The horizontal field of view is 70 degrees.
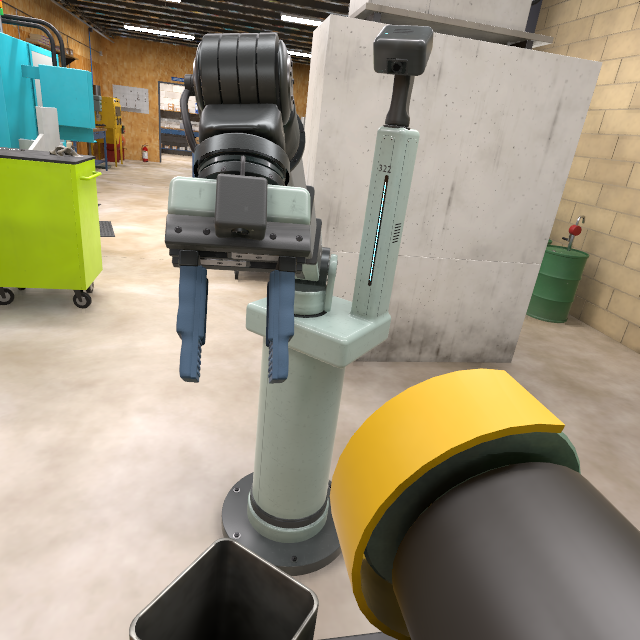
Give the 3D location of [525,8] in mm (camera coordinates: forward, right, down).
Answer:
(2375, 1067, -1618)

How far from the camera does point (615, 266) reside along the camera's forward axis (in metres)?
3.878

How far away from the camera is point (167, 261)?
14.825 feet

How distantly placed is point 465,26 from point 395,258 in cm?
177.2

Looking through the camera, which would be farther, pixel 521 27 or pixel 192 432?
pixel 521 27

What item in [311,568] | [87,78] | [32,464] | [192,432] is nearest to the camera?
[311,568]

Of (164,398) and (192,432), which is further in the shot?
(164,398)

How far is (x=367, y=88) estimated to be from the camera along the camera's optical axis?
92.06 inches

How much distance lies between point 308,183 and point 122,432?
1.627m

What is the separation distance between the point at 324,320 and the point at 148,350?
187.3 cm

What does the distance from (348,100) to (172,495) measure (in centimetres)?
202.3

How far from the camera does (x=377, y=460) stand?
8.06 inches

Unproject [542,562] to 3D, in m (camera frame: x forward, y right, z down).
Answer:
(0.152, 0.074, 0.081)

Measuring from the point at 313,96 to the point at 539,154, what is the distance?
134.3 cm

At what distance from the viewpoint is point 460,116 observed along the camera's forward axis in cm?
248.2

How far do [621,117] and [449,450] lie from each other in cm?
477.8

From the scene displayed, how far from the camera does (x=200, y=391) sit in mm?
2451

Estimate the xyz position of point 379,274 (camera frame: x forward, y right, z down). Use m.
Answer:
(1.247, 0.162, -0.124)

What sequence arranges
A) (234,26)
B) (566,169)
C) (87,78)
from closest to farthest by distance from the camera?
(566,169) < (87,78) < (234,26)

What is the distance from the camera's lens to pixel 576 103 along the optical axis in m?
2.574

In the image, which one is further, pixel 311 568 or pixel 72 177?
pixel 72 177

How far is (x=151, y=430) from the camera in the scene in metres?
2.108

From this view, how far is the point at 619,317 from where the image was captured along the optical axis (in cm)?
382.9
